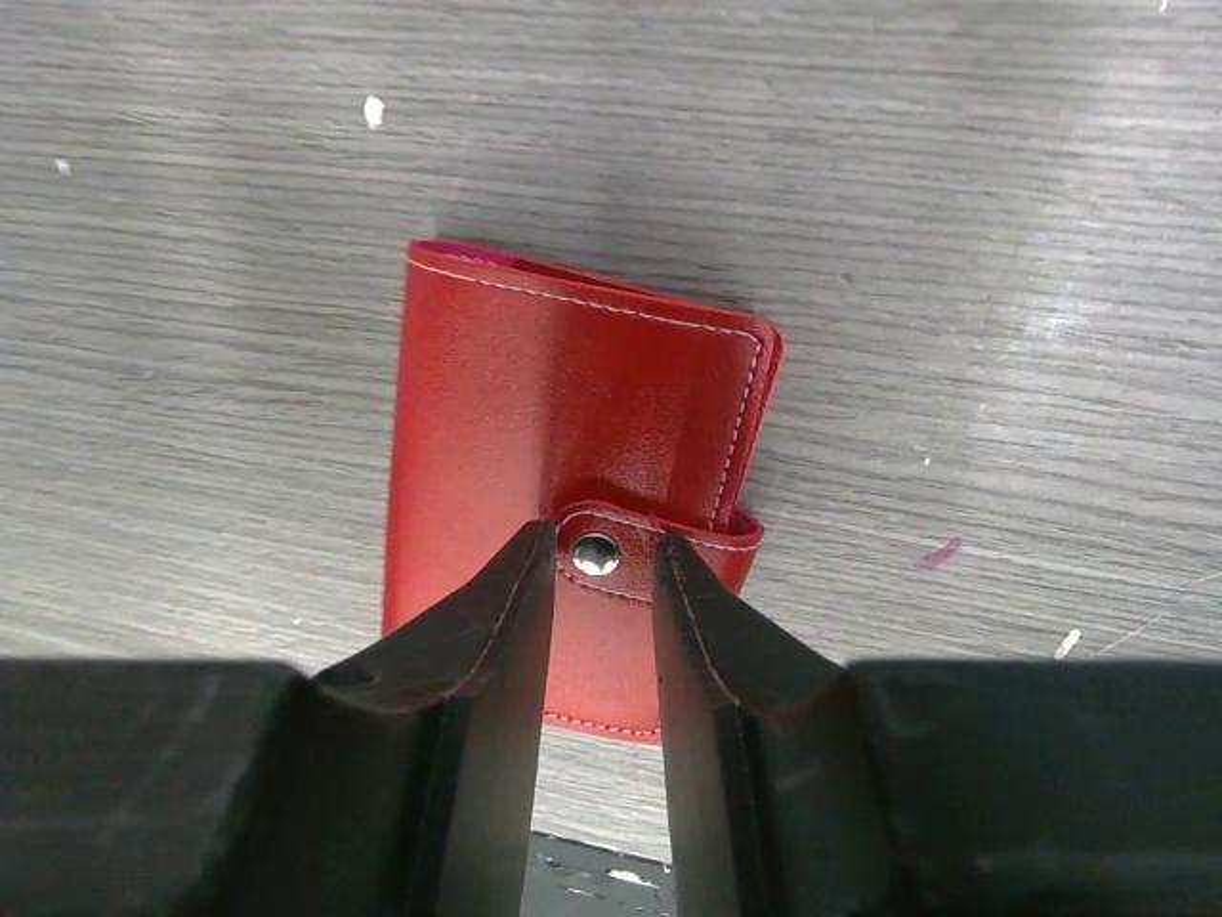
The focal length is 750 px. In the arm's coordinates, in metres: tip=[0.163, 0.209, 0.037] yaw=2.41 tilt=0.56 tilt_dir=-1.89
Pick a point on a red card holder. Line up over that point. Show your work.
Red card holder: at (587, 402)
Where the gripper would land: (604, 540)
Error right in the image ~ -0.004 m
Error up in the image ~ 0.029 m
Image right, in the arm's axes = (cos(yaw), sin(yaw)) = (cos(2.41), sin(2.41)) = (-0.744, 0.668)
Image up, in the arm's axes = (-sin(yaw), cos(yaw)) = (-0.668, -0.744)
Move = error right * image right + error up * image up = -0.004 * (-0.744, 0.668) + 0.029 * (-0.668, -0.744) = (-0.016, -0.024) m
Goal = tip + move = (0.163, 0.209) + (-0.016, -0.024) = (0.147, 0.185) m
Length of the move = sqrt((-0.016)**2 + (-0.024)**2) = 0.029 m
Already lined up (within 0.02 m)? 0.029 >= 0.02, so no
